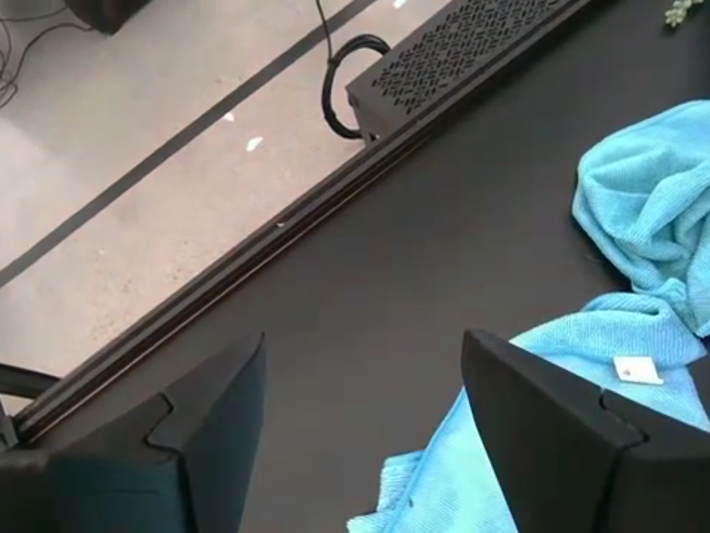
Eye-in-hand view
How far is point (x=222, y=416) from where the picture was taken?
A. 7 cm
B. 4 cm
A.
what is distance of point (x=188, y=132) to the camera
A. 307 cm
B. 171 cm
B.
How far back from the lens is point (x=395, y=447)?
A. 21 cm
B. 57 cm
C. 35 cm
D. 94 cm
C.
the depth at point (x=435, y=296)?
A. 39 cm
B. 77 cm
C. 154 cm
A.
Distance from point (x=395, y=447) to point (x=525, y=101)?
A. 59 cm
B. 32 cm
B.
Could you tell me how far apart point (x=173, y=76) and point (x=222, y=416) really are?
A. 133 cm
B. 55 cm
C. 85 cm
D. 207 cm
D.
